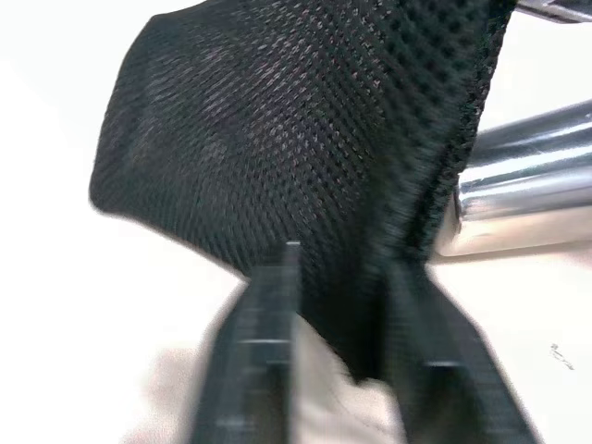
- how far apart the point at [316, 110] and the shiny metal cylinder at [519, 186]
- 6.4 cm
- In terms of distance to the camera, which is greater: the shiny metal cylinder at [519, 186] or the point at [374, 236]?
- The shiny metal cylinder at [519, 186]
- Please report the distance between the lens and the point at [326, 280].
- 9.5 cm
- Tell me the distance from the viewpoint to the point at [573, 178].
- 10.7 cm
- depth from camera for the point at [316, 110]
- 10.7 cm
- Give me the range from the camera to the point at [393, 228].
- 8.0 cm
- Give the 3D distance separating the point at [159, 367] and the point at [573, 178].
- 13.2 cm
